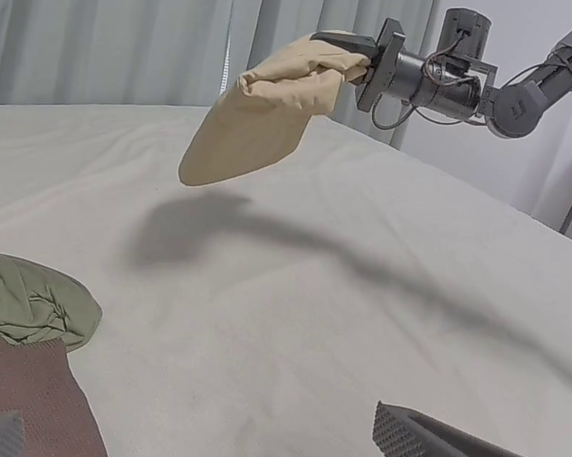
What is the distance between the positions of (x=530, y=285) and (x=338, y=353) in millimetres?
502

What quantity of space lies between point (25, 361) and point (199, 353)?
0.16 meters

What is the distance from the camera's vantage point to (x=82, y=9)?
3.088 ft

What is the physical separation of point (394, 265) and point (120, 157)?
0.55 metres

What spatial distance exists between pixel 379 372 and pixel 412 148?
2140 millimetres

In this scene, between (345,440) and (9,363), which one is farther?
(345,440)

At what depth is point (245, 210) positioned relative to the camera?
0.63 metres

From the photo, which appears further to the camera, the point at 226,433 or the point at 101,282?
the point at 101,282

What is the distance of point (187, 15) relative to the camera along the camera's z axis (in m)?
1.19

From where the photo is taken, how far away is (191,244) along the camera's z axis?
0.49 m

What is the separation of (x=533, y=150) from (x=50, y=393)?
2415 millimetres

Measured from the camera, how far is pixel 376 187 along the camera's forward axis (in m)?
0.94

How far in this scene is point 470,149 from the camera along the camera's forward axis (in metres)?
2.12

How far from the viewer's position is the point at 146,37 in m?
1.14

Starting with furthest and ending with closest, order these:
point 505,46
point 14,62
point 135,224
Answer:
point 505,46 > point 14,62 > point 135,224

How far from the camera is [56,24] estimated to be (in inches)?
36.03

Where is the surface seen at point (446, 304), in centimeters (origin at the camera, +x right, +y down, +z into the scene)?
(23.7, 10.8, 54.4)

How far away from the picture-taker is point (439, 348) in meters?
0.45

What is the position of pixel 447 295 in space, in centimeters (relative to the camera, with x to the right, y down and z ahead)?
(24.7, 9.9, 56.4)

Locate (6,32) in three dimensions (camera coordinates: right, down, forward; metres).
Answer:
(-0.798, -0.603, 0.835)

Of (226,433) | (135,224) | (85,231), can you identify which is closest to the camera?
(226,433)

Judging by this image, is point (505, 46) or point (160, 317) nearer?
point (160, 317)

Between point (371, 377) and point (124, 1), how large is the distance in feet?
4.07
